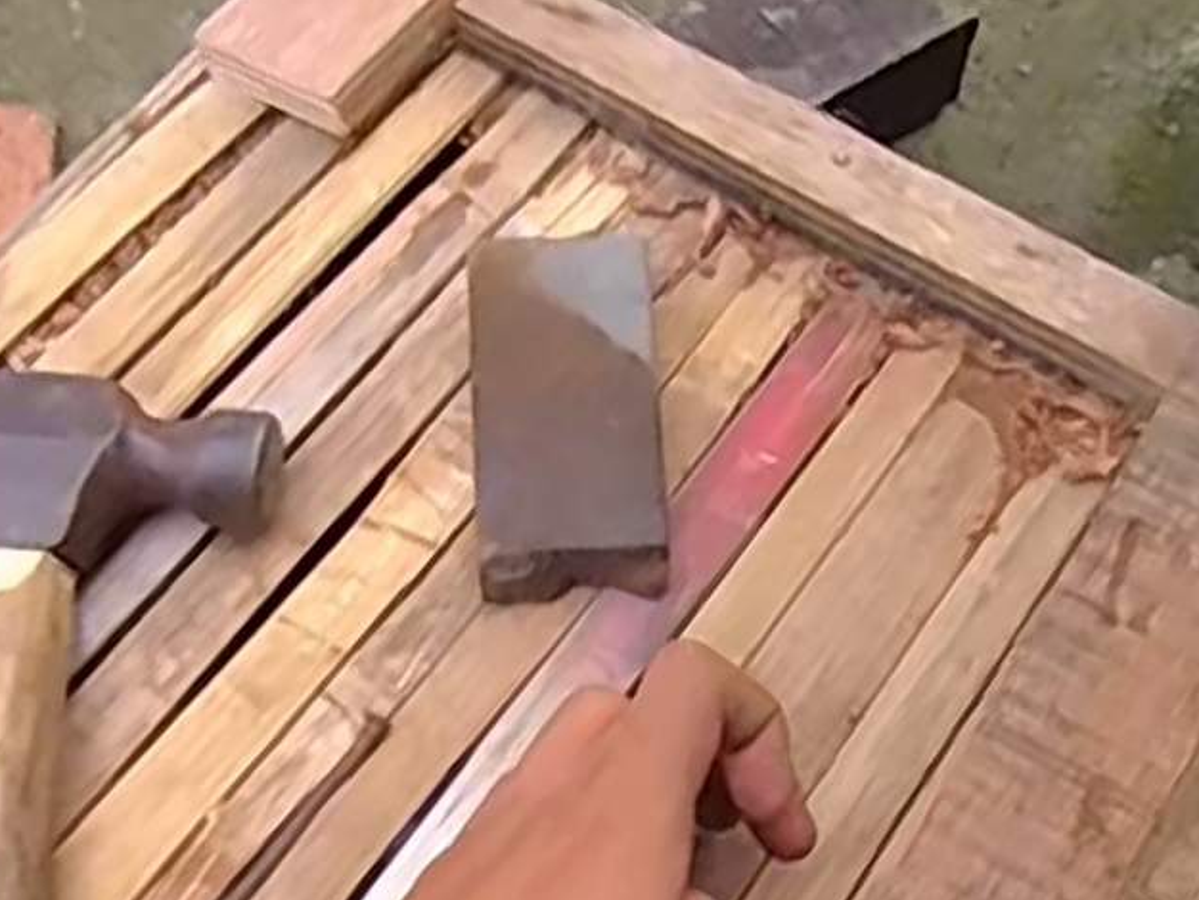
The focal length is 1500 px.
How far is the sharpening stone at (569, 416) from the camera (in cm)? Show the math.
Opposite edges: (536, 238), (554, 599)
Physical size ≈ 9.7 cm
Size in the image = √((554 - 536)² + (599 - 238)²) = 361 px
Depth = focal length · physical size / size in the image = 1500 · 9.7 / 361 = 40.3 cm
